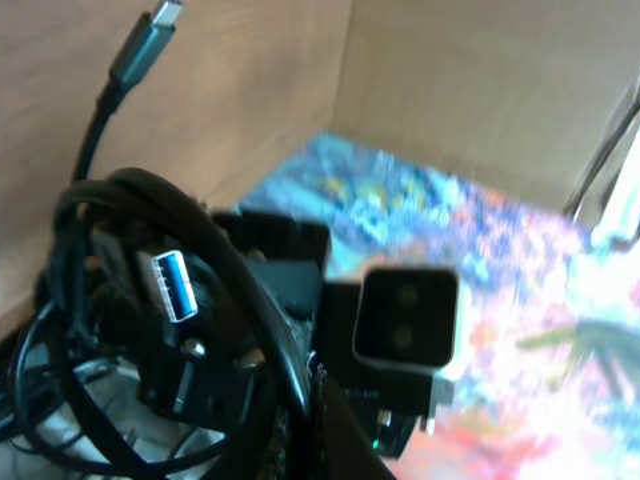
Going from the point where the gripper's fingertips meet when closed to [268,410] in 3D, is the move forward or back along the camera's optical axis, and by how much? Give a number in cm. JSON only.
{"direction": "back", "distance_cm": 2.2}

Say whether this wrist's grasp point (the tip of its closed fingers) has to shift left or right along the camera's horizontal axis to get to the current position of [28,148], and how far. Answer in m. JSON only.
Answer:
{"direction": "left", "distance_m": 0.192}

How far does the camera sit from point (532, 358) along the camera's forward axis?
95.1 cm

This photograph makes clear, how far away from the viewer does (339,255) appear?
3.377 feet

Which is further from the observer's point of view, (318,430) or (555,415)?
(555,415)

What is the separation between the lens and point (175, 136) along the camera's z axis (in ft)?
1.38

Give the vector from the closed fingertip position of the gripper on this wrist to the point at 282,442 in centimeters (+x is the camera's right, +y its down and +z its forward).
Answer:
(-0.2, -0.2, -2.8)

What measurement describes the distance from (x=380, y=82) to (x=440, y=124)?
126 millimetres

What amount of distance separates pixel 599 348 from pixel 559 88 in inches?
20.89

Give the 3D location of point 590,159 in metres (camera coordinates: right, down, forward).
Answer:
(0.412, -0.123, 0.669)

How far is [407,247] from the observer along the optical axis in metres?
0.93

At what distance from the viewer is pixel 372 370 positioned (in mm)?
185

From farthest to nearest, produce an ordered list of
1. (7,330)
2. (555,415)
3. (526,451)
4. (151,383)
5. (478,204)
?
(526,451) > (555,415) > (478,204) > (7,330) > (151,383)

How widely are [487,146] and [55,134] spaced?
638mm

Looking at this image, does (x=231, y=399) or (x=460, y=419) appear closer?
(x=231, y=399)

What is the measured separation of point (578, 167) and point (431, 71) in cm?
27.5

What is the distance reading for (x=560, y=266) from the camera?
0.80 metres

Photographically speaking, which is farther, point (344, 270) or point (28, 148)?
point (344, 270)

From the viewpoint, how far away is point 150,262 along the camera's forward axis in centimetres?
12.4

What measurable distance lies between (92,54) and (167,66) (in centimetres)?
8.0

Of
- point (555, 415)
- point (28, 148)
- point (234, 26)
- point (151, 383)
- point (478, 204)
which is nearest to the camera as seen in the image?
point (151, 383)

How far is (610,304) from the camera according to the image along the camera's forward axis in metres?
0.80

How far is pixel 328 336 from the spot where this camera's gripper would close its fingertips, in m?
0.11

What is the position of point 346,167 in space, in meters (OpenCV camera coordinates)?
(0.052, -0.148, 0.884)

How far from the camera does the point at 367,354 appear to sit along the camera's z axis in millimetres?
181

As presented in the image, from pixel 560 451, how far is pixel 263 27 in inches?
45.99

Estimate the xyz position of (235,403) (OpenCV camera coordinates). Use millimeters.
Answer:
(-37, 72, 189)
